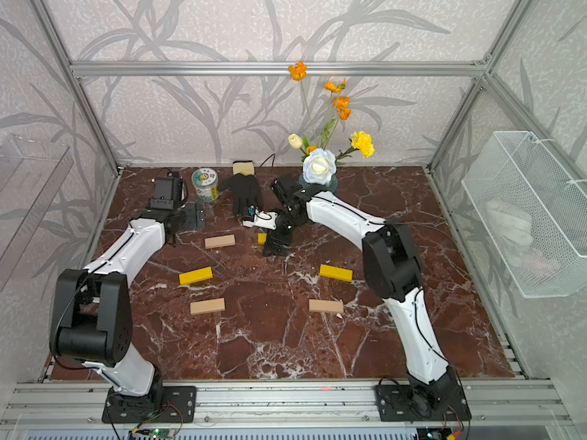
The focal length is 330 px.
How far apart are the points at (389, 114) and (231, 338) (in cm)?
85.7
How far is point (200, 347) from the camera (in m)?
0.834
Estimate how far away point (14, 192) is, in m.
0.786
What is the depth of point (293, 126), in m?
1.150
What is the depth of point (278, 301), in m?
0.913
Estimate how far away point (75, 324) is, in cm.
47.1
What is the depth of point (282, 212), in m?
0.877
